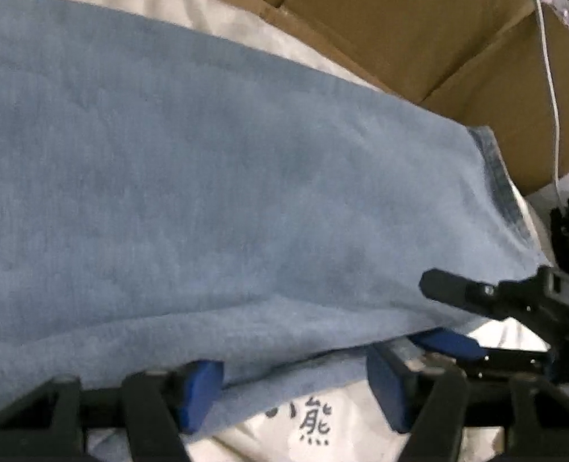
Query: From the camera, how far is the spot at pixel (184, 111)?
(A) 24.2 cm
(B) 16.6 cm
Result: A
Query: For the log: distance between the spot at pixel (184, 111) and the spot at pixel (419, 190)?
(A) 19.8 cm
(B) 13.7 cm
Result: A
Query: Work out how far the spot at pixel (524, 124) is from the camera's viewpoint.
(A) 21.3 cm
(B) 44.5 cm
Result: B
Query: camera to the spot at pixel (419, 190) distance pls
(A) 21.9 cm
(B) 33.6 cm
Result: B
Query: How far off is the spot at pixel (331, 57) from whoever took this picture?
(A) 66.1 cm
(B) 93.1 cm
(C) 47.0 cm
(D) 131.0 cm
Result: C
